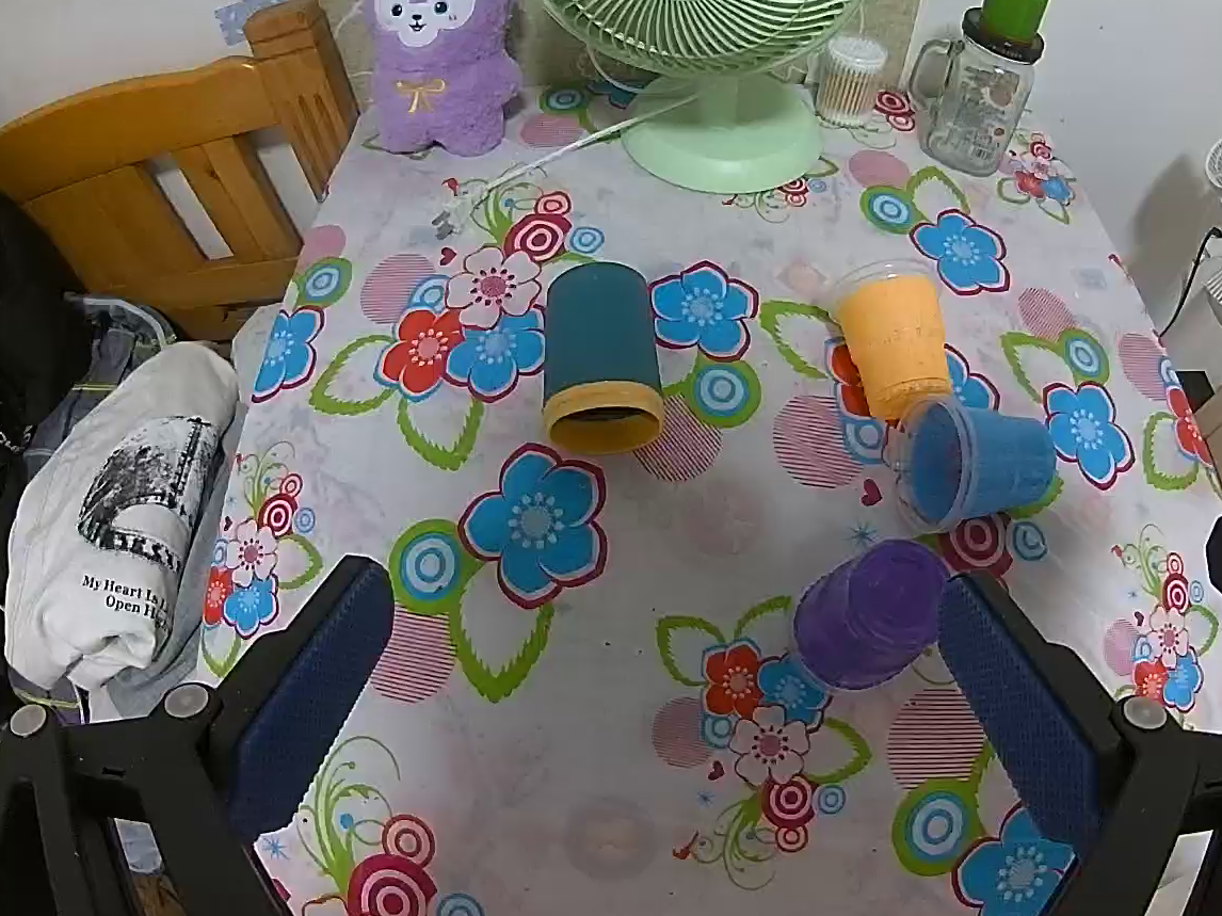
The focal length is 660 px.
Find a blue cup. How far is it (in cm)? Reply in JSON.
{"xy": [975, 462], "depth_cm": 30.6}
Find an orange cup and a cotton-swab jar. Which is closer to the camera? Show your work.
Orange cup: pixel (890, 337), depth ≈ 36.3 cm
Cotton-swab jar: pixel (851, 78), depth ≈ 52.3 cm
Comparison: 36.3 < 52.3
Closer to the camera: orange cup
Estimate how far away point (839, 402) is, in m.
0.406
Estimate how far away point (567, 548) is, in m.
0.356
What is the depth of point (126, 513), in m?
0.427
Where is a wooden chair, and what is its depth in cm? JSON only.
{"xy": [164, 186], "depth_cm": 62.0}
